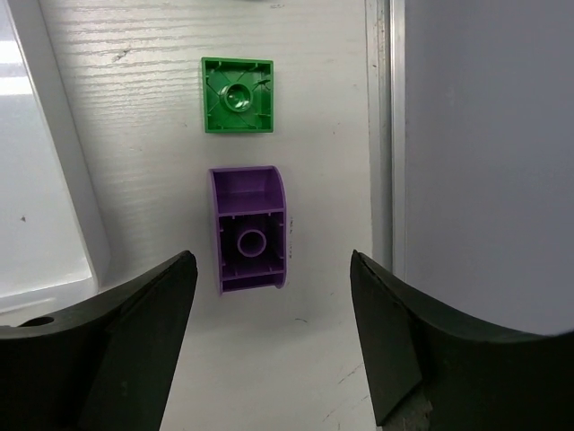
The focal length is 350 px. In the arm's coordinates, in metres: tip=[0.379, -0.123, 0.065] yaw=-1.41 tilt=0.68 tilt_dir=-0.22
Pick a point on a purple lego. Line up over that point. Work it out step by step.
Purple lego: at (247, 193)
Where the gripper would land: (265, 249)
Error right in the image ≈ -0.003 m
Error up in the image ≈ 0.023 m
Image right, in the arm's axes = (cos(yaw), sin(yaw)) = (cos(-1.41), sin(-1.41)) = (0.160, -0.987)
Image up, in the arm's axes = (-sin(yaw), cos(yaw)) = (0.987, 0.160)
Move = error right × image right + error up × image up = -0.003 × (0.160, -0.987) + 0.023 × (0.987, 0.160) = (0.022, 0.007) m
Goal = tip + move = (0.379, -0.123) + (0.022, 0.007) = (0.401, -0.116) m
Length of the move = √(0.022² + 0.007²) = 0.023 m
Already lined up (within 0.02 m)? 0.023 ≥ 0.02, so no
